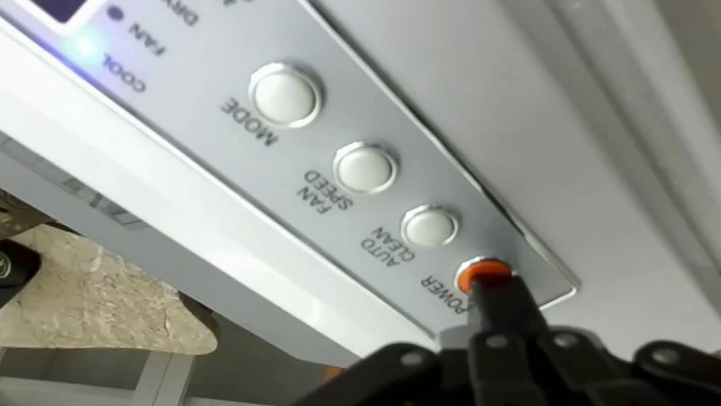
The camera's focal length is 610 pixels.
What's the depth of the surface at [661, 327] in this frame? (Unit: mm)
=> 189 mm.
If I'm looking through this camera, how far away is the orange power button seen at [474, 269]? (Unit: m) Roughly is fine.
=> 0.17 m.
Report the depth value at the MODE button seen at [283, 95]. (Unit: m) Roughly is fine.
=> 0.13 m.
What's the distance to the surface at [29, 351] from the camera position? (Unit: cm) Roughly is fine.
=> 154 cm.
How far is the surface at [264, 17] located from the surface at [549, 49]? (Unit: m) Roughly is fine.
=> 0.06 m.
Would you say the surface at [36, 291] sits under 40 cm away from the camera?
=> No.
